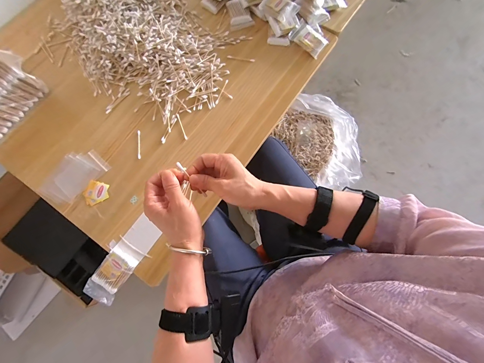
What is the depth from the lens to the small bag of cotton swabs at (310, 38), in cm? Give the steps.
Opposite edges: (293, 28), (322, 50)
True size across the view ~ 9.7 cm
Apparent size = sqrt((322 - 293)**2 + (50 - 28)**2) = 36 px
Focal length ~ 230 px
Distance from the camera = focal length * true size / apparent size = 230 * 9.7 / 36 = 62.0 cm
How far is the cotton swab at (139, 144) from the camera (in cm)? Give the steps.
Opposite edges: (138, 130), (139, 159)
True size across the view ~ 7.3 cm
Apparent size = sqrt((139 - 138)**2 + (159 - 130)**2) = 29 px
Distance from the camera = focal length * true size / apparent size = 230 * 7.3 / 29 = 57.9 cm
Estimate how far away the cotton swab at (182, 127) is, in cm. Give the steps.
Opposite edges: (177, 113), (186, 140)
True size across the view ~ 7.0 cm
Apparent size = sqrt((186 - 177)**2 + (140 - 113)**2) = 28 px
Distance from the camera = focal length * true size / apparent size = 230 * 7.0 / 28 = 57.5 cm
